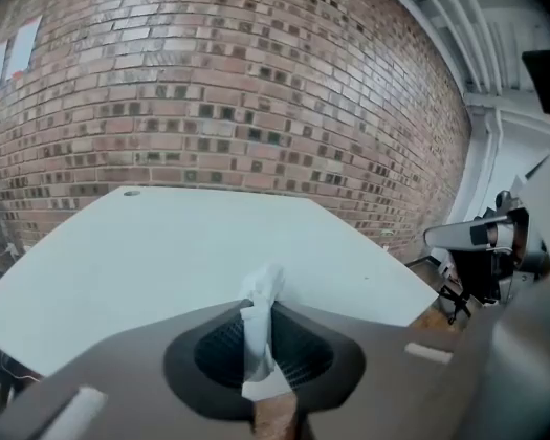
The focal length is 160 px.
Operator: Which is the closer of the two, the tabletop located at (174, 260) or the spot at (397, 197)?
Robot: The tabletop located at (174, 260).
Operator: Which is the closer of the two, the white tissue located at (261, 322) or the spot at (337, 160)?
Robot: The white tissue located at (261, 322).
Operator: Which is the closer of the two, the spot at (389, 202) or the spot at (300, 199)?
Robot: The spot at (300, 199).
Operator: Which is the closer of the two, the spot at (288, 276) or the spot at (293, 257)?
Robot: The spot at (288, 276).
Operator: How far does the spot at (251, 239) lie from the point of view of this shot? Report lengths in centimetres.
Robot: About 31.0 cm.
